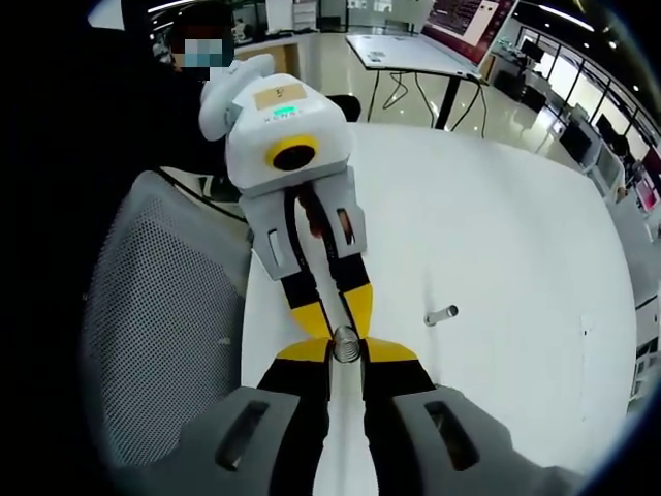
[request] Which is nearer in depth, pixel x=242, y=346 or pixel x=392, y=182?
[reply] pixel x=242, y=346
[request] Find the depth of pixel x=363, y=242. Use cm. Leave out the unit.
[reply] 15.0
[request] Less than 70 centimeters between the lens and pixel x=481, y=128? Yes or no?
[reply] no
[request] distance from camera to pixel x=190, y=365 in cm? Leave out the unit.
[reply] 16.9
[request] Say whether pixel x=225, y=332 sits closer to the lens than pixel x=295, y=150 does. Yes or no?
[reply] no
